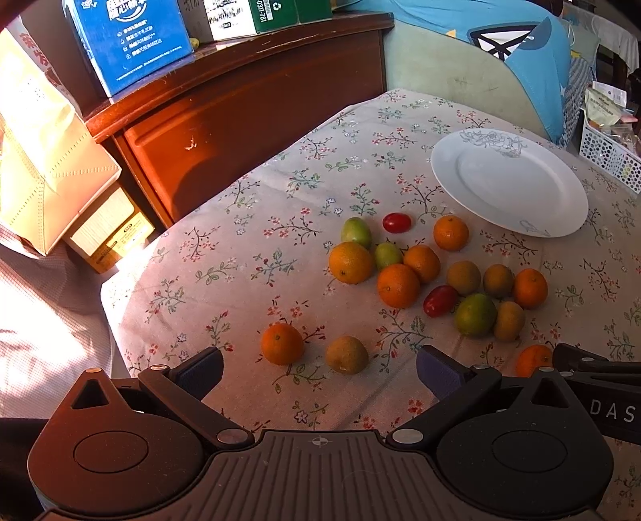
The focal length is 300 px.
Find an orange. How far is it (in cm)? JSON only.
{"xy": [399, 284], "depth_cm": 21.1}
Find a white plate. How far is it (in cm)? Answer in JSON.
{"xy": [499, 174], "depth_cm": 29.6}
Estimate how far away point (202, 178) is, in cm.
34.2
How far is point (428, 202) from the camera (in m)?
0.292
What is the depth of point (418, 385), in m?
0.187
